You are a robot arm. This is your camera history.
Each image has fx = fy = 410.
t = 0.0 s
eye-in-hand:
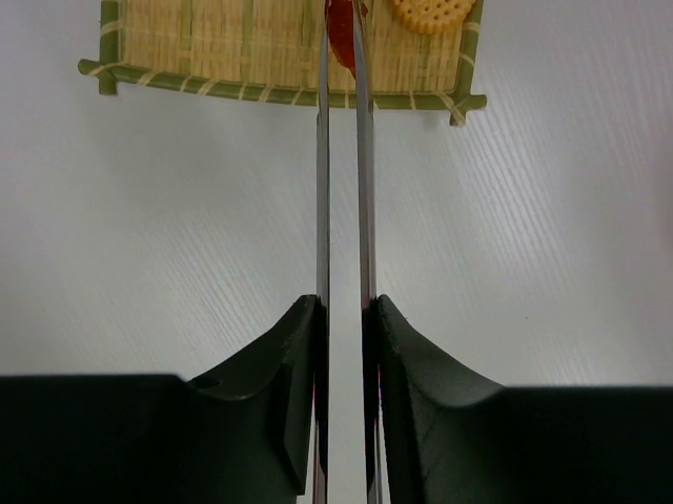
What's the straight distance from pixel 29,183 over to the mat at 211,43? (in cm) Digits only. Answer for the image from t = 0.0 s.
15.3
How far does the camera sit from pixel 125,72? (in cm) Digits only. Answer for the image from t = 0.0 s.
22.6
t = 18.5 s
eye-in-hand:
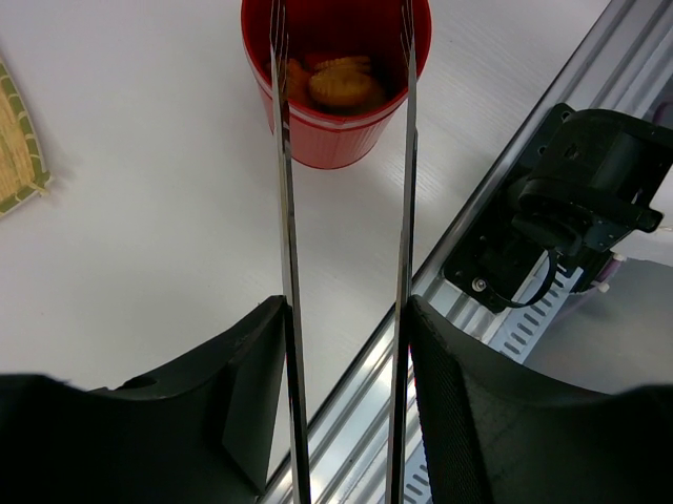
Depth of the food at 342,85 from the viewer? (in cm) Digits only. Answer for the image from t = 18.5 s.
30.8
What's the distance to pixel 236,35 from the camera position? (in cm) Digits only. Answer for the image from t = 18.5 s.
36.3
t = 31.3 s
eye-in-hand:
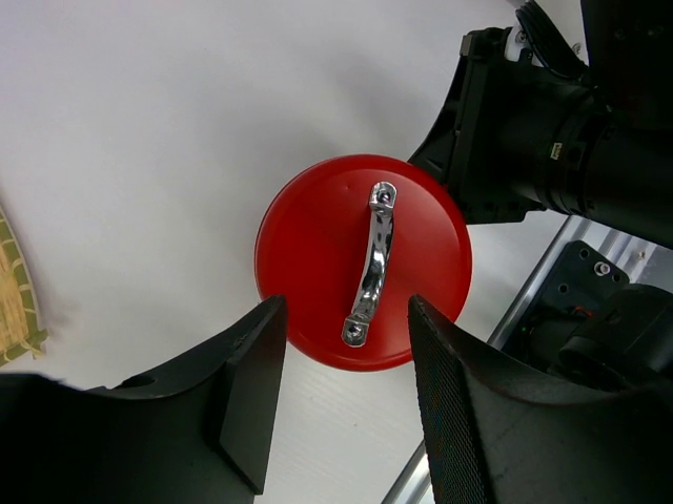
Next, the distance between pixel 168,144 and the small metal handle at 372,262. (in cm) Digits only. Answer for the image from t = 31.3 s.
24.6
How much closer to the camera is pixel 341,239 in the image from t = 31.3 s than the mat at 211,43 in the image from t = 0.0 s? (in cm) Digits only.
5.0
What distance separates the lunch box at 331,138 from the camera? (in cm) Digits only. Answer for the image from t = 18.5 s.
25.9
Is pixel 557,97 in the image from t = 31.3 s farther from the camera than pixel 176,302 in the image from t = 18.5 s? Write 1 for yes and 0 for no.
0
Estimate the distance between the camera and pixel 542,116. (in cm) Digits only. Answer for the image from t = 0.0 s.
25.1
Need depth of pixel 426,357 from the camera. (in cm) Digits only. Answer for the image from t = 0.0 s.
9.0
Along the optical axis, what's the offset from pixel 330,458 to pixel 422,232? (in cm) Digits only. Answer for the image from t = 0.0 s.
-4.9
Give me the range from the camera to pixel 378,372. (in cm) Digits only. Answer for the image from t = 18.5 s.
38.1
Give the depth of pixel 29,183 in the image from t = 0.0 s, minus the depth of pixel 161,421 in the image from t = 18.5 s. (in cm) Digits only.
21.3
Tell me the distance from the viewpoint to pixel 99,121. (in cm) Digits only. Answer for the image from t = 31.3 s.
33.4
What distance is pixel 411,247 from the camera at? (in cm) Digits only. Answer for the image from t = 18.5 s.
37.8
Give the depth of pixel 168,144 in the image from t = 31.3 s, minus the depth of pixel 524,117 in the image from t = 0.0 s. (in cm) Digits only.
8.9
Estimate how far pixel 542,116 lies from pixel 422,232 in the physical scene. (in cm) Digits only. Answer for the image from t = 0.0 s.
10.2
